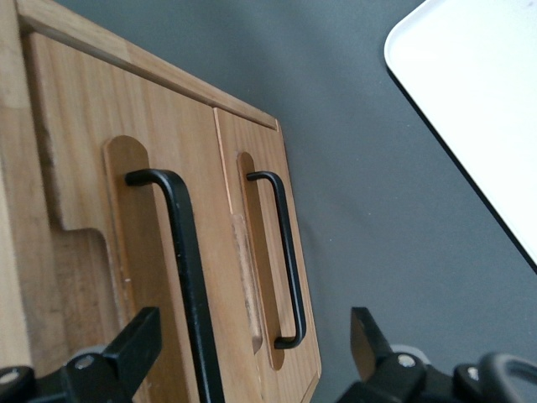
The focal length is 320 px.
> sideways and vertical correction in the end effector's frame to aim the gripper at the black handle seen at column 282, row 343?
1.8 centimetres to the right / 9.8 centimetres down
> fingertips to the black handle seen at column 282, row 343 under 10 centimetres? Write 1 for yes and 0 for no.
0
